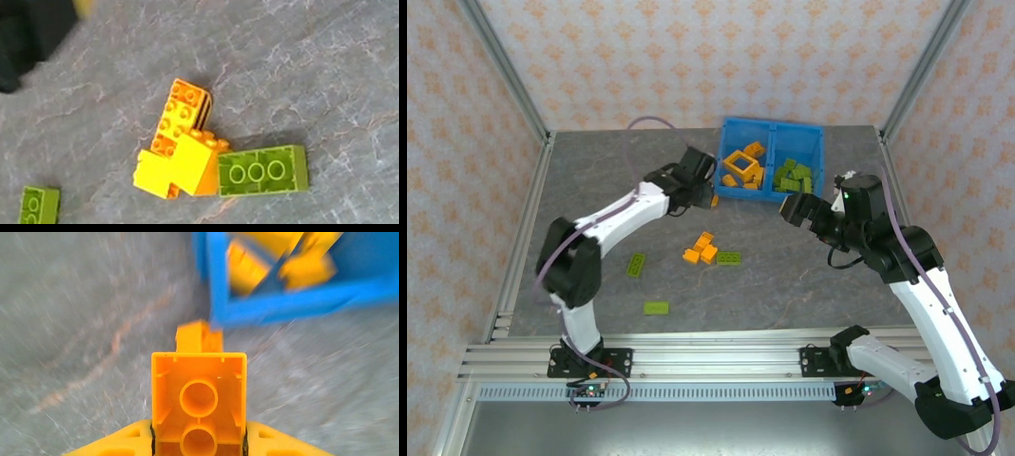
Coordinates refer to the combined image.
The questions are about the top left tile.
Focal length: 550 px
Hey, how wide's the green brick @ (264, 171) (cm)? 3.2
